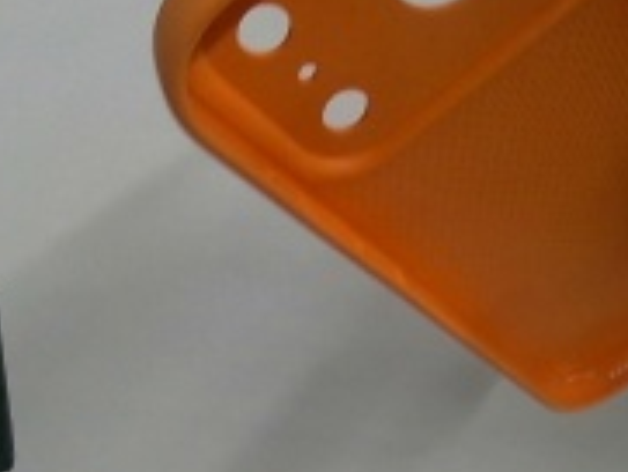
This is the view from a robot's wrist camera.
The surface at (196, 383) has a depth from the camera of 0.22 m.
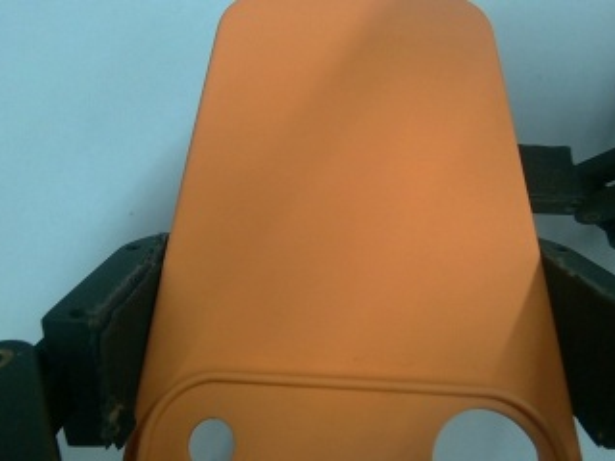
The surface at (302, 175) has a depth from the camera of 0.09 m.
